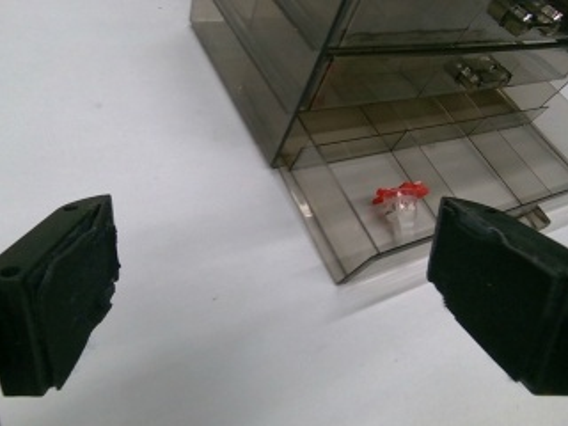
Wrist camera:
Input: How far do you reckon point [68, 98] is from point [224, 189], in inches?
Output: approximately 3.8 inches
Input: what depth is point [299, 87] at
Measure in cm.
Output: approximately 16.9 centimeters
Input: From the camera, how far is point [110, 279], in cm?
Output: approximately 8.8 centimeters
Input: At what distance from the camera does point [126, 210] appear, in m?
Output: approximately 0.168 meters
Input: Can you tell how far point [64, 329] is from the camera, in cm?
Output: approximately 6.8 centimeters
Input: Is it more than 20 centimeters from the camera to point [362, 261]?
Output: no
